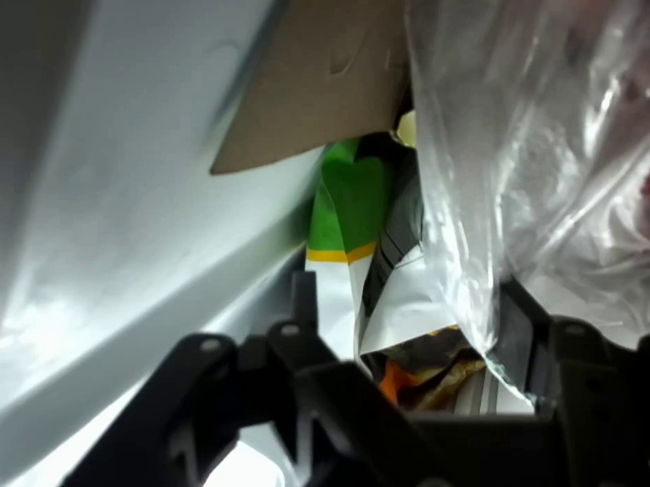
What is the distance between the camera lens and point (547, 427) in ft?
0.313

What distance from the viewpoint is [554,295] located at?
6.78 inches

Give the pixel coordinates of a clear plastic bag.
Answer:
[558,167]

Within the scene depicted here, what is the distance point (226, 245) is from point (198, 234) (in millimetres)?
41

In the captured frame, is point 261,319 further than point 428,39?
Yes

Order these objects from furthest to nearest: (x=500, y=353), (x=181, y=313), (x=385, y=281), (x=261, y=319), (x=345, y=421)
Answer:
(x=261, y=319)
(x=385, y=281)
(x=181, y=313)
(x=500, y=353)
(x=345, y=421)

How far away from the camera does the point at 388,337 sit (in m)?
0.248

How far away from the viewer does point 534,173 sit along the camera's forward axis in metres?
0.164

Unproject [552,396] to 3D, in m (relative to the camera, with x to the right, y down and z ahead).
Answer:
(0.047, 0.031, 0.106)

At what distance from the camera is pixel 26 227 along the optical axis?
0.252 feet

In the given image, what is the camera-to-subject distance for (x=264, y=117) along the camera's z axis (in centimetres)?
12.1

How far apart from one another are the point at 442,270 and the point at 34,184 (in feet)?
0.452

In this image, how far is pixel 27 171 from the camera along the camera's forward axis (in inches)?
2.70

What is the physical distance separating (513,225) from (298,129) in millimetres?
76

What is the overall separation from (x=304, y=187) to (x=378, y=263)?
52 millimetres

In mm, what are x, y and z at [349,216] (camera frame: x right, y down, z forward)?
(12, -13, 247)

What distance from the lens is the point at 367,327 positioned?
0.254 meters

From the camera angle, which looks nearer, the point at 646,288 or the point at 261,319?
the point at 646,288
